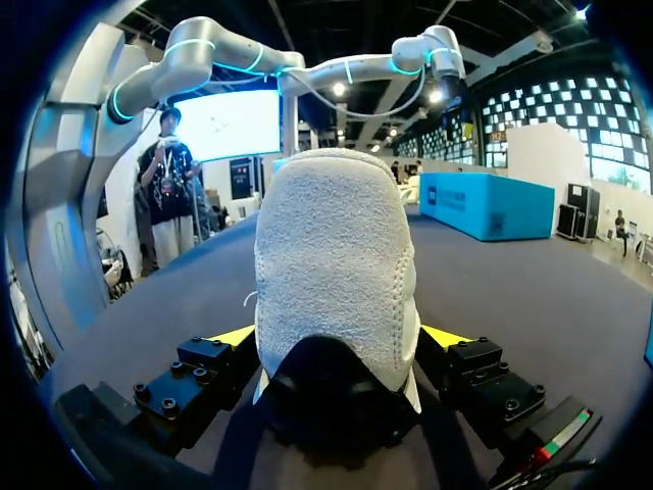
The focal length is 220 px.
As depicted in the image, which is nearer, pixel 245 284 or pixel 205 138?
pixel 245 284

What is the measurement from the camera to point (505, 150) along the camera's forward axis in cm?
394.1

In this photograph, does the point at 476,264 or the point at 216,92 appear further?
the point at 216,92

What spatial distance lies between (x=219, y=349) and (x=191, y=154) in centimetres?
201.1

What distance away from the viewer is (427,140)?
566.7 centimetres

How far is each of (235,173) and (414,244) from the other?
14.692 ft

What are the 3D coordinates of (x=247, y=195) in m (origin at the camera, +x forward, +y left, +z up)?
(4.053, 1.938, 1.152)

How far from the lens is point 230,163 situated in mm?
3768

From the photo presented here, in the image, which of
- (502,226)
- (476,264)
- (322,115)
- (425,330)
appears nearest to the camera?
(425,330)

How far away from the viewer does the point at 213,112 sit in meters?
1.386

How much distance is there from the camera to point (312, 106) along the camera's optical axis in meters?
4.945

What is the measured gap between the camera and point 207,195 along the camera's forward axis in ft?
9.781

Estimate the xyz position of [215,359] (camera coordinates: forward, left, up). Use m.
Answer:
(0.063, 0.047, -0.040)

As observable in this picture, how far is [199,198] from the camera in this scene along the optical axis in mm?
1849

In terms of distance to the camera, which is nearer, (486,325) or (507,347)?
(507,347)

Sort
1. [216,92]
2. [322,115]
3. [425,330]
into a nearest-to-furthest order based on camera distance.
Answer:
1. [425,330]
2. [216,92]
3. [322,115]

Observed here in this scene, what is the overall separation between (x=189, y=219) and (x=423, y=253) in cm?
170.2

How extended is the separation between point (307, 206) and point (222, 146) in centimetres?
202.4

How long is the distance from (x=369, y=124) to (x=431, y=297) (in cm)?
680.8

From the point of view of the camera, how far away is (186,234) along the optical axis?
133.9cm

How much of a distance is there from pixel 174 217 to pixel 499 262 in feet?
5.903

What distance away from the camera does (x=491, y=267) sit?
25.9 cm

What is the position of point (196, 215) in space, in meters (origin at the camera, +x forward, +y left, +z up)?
(1.667, 1.355, 0.330)
